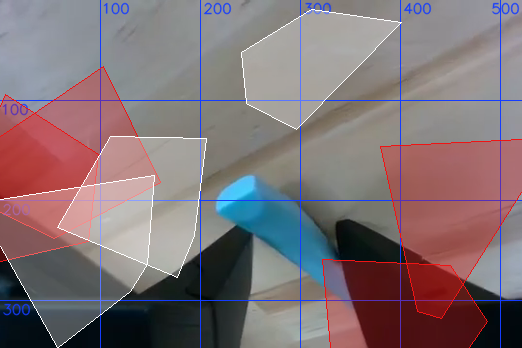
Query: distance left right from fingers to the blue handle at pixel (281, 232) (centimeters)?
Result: That's 0.7 cm left.
